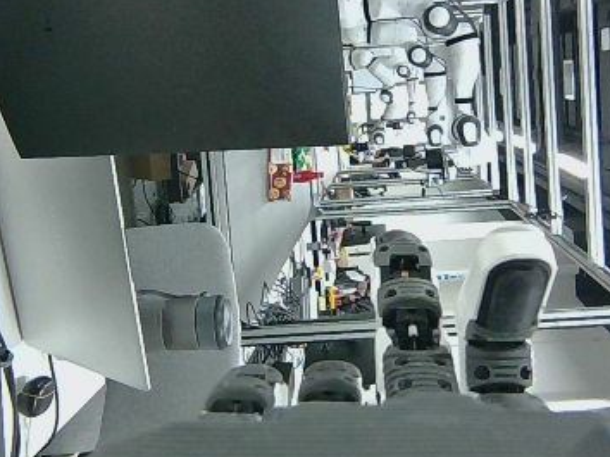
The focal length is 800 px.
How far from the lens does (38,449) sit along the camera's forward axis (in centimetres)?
95.7

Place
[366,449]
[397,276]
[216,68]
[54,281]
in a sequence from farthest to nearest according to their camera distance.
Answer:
[54,281] > [216,68] > [397,276] > [366,449]

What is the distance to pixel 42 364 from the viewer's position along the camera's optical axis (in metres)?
0.953

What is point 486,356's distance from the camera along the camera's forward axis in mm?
202

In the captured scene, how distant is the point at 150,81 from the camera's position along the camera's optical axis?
0.705 m

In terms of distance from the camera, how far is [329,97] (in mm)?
693

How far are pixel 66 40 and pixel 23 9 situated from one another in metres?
0.044

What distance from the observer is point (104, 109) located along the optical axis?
72.6cm

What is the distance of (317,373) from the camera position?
198mm

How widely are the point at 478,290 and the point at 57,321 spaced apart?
0.760m

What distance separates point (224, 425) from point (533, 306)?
11.6cm

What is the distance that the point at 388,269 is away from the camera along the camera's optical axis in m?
0.224

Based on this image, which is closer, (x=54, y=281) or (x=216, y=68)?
(x=216, y=68)

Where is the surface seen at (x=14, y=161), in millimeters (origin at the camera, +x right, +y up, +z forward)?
(-305, 71, 849)

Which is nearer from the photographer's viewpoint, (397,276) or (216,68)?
(397,276)

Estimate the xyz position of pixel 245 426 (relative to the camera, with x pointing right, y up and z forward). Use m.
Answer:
(-0.007, -0.025, 0.103)

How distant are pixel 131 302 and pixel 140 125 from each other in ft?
0.687

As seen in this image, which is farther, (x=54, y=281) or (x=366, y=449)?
(x=54, y=281)

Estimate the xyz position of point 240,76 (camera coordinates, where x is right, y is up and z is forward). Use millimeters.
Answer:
(-56, 132, 690)

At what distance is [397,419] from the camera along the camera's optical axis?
10.1cm

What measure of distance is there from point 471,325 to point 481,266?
1.5 cm

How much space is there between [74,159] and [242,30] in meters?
0.262

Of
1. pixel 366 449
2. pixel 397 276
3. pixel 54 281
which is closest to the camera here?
pixel 366 449
